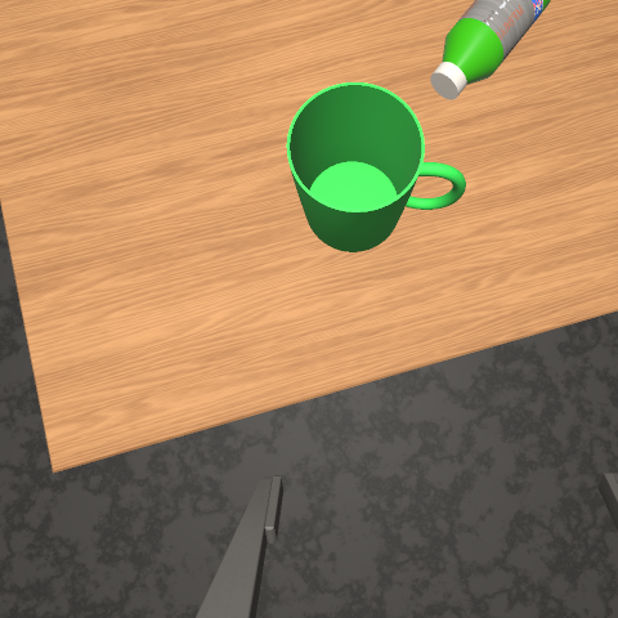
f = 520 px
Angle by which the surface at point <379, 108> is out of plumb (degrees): 1
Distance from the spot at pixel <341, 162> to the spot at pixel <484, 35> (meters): 0.161
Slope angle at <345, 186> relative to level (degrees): 0
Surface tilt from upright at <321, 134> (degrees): 2
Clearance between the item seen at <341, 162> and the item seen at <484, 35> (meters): 0.085
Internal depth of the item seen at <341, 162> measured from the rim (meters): 0.116
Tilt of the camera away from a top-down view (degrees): 9
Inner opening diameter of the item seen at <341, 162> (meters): 0.090
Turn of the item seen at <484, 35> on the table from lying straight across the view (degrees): 51
